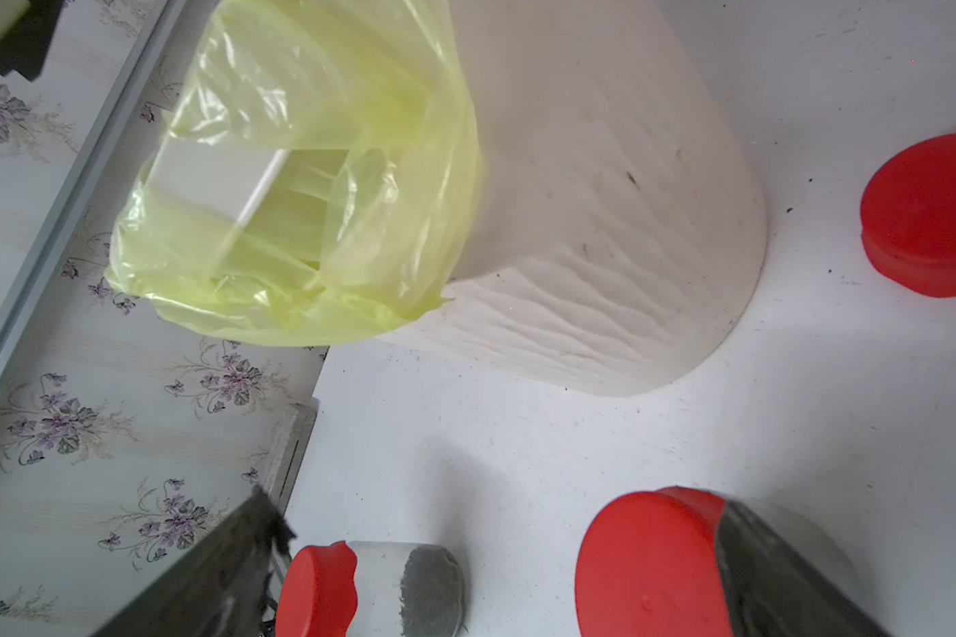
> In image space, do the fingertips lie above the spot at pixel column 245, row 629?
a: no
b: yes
b
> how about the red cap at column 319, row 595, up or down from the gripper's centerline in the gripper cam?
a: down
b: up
a
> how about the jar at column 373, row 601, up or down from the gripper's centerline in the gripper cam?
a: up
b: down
b
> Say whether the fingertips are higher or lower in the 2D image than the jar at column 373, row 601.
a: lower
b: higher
b
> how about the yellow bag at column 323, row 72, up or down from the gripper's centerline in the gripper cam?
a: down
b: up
b
